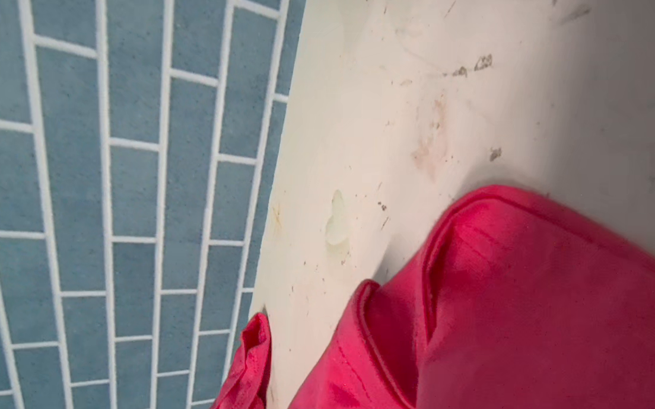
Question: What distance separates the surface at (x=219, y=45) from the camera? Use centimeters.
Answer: Roughly 38.2 centimeters from the viewpoint.

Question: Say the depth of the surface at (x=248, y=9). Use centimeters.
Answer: It's 37.6 centimeters away.

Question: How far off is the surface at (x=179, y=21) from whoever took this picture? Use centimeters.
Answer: Somewhere near 36.8 centimeters.

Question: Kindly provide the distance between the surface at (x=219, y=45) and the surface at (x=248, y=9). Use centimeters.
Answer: Around 3.7 centimeters, point to point.

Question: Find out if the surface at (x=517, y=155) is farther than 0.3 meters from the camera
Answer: no

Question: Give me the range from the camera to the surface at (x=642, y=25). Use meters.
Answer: 0.090 meters, roughly.

